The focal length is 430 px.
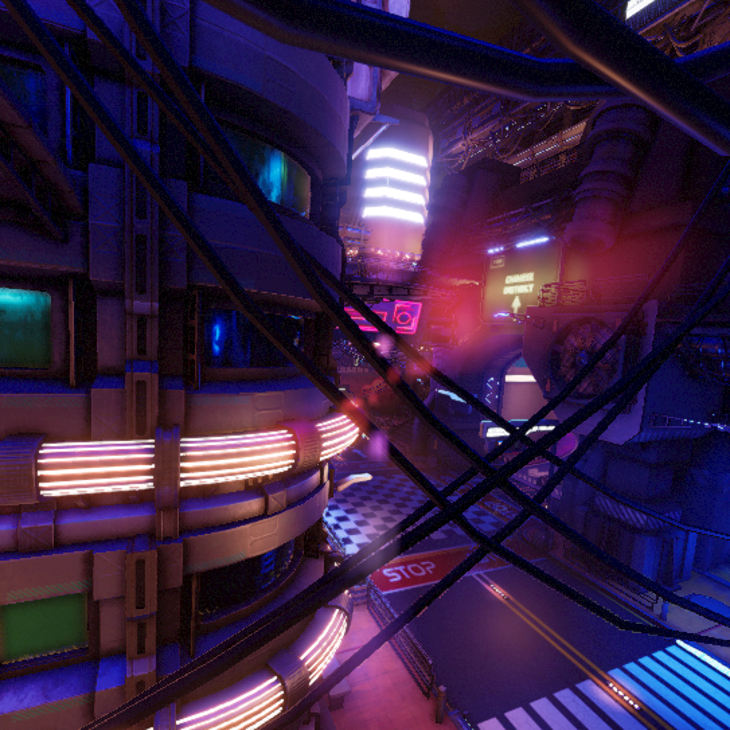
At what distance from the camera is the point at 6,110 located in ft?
11.5

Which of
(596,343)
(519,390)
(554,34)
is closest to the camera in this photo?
(554,34)

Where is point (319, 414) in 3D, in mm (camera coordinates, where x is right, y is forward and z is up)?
(-936, 8976, -1065)

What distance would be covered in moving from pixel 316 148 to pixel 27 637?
977cm

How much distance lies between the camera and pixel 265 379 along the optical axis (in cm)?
813

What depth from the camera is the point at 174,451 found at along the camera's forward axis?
620 centimetres

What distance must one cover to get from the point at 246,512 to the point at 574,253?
2660 cm

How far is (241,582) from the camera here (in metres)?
8.39

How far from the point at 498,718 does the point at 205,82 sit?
56.7ft

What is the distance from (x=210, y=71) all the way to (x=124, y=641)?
29.8 feet

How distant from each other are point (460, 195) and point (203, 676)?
40.6 m

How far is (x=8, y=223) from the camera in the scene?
5819 millimetres

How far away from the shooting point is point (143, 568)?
6498mm

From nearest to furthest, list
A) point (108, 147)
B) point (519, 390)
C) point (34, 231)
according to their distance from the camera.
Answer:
point (34, 231)
point (108, 147)
point (519, 390)

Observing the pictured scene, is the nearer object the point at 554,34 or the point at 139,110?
the point at 554,34

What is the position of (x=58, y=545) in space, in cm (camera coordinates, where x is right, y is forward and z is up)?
(-461, 653, -274)

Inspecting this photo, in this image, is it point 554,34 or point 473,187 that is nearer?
point 554,34

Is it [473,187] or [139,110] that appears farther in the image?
[473,187]

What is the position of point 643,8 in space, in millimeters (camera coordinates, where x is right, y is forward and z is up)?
(24470, 38573, 31071)

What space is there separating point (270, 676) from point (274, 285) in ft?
23.6

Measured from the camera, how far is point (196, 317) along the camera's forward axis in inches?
272

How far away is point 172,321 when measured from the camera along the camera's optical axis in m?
7.00

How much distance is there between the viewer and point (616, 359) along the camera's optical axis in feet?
59.6
